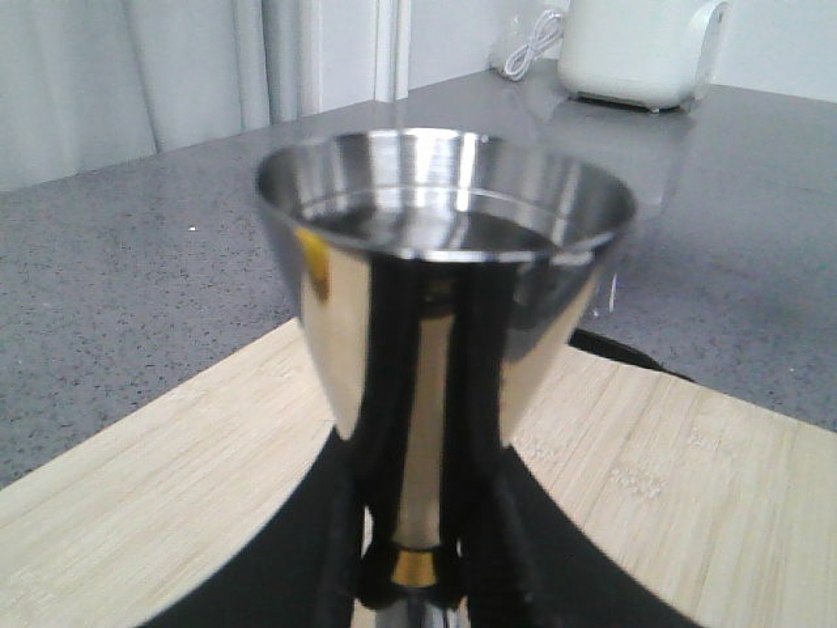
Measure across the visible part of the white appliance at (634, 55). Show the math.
Physical span: about 21.6 cm
Edge pixels: (560, 55), (714, 55)
Apparent span = 714 - 560 = 154 px
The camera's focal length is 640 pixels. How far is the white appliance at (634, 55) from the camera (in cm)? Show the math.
Depth = focal length * physical span / apparent span = 640 * 21.6 / 154 = 89.8 cm
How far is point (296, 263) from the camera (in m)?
0.07
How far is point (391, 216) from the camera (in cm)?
9.9
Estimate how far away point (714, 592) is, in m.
0.21
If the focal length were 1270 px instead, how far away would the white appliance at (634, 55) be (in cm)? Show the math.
Depth = focal length * physical span / apparent span = 1270 * 21.6 / 154 = 178.1 cm
